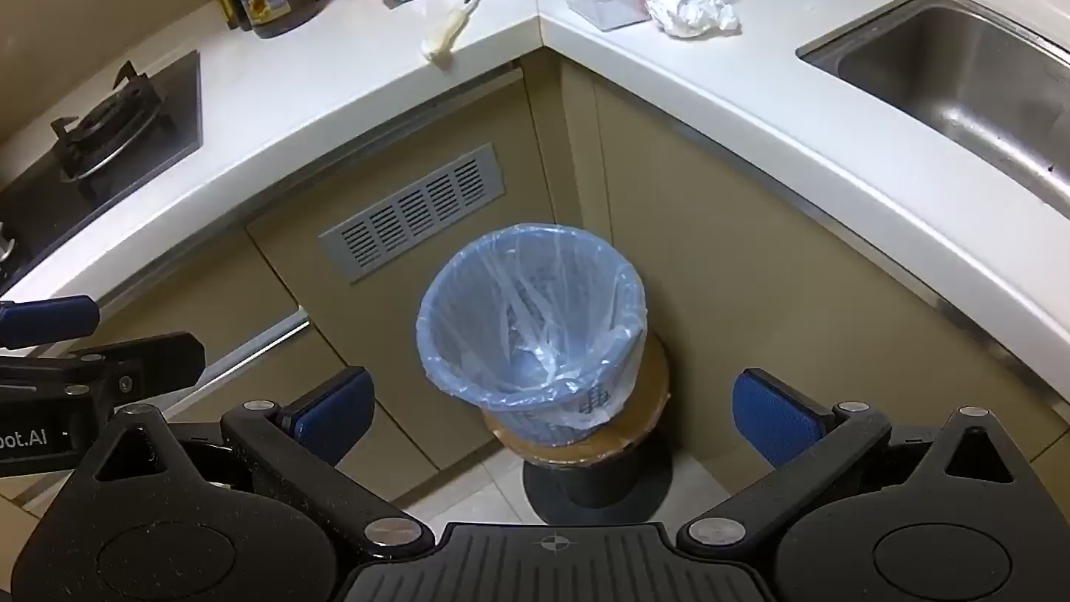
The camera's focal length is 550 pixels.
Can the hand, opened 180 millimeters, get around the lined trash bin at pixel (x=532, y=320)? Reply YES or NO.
NO.
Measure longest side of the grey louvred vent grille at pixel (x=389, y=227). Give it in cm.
About 22.8 centimeters.
